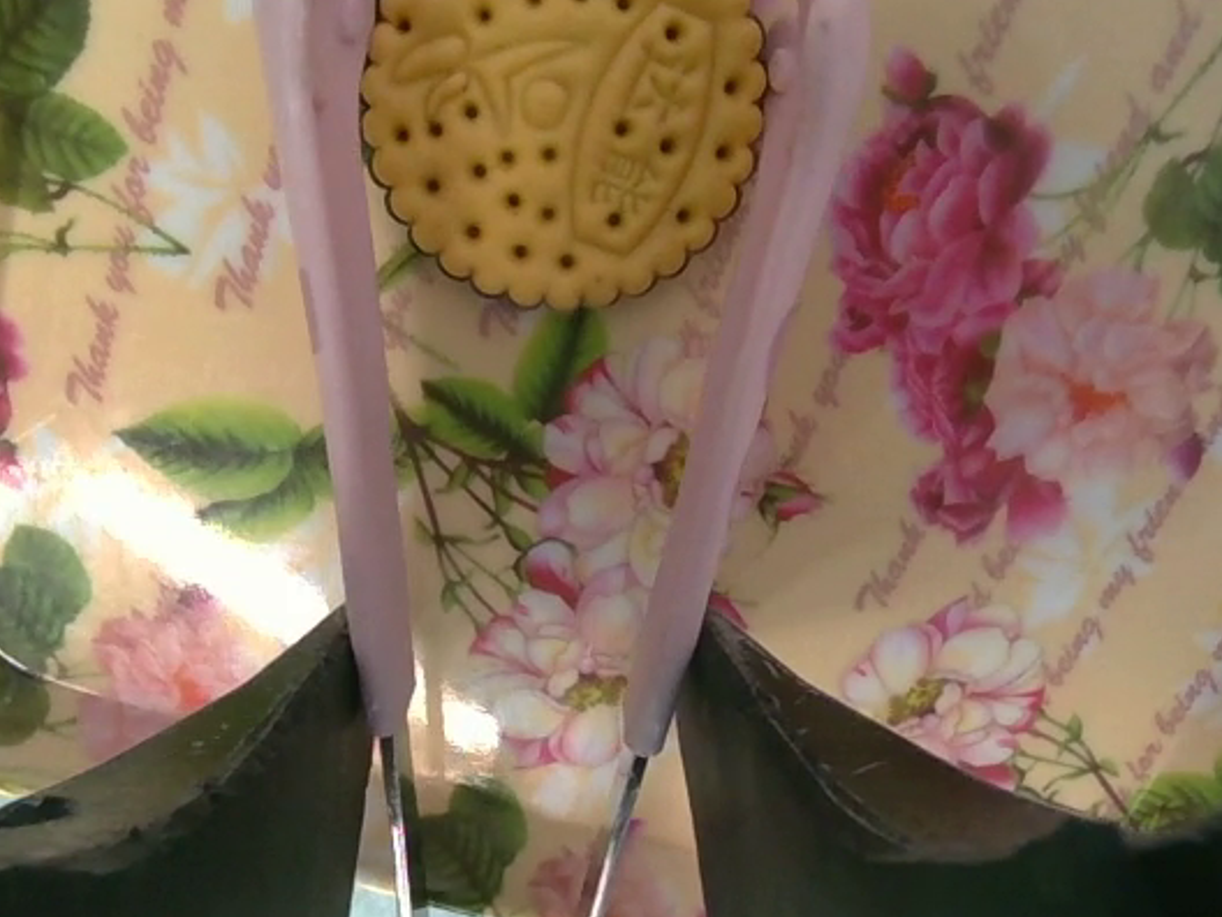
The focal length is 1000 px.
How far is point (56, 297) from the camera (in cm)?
13.5
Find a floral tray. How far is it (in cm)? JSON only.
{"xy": [1121, 489], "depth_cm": 14.6}
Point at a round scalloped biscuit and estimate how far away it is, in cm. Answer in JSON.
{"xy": [563, 79], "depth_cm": 11.7}
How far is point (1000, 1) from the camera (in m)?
0.122
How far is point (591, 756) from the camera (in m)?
0.162
